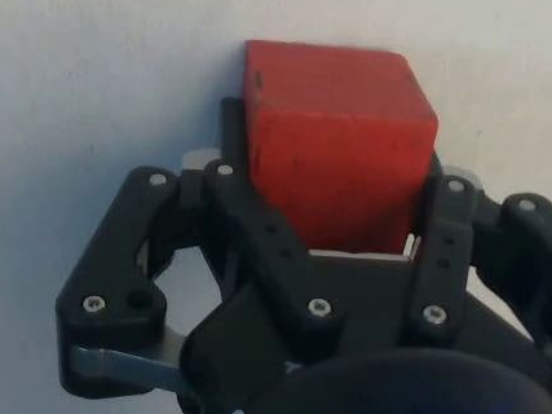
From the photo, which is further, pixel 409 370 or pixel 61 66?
pixel 61 66

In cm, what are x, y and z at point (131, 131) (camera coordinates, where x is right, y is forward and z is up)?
(-4.7, 25.5, 2.5)

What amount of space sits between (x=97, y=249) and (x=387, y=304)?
2.50 inches

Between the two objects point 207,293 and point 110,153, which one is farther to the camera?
point 207,293

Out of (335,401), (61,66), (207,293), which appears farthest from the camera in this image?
(207,293)

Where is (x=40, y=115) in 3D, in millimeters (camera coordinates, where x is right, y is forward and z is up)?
(-74, 246, 29)

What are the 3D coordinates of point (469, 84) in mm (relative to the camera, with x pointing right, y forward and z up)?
(64, 268, 40)

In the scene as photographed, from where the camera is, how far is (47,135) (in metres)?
0.250

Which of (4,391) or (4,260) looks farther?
(4,391)

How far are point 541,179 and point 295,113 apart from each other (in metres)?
0.137

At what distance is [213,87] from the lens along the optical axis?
0.824 feet

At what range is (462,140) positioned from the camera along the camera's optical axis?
280 millimetres

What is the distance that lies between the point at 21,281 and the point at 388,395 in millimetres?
198

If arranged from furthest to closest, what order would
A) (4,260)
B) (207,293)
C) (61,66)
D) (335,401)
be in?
(207,293), (4,260), (61,66), (335,401)

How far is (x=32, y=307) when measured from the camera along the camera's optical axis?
11.36 inches

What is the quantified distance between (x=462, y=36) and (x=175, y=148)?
0.098 m

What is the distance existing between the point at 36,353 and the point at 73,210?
7.0cm

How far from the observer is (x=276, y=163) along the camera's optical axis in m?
0.199

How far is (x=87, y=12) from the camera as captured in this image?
23.1 cm

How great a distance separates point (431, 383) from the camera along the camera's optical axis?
0.117 m

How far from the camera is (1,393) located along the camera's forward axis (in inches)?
12.21

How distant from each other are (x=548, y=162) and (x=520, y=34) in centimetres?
5.4

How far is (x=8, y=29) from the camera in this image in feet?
0.754
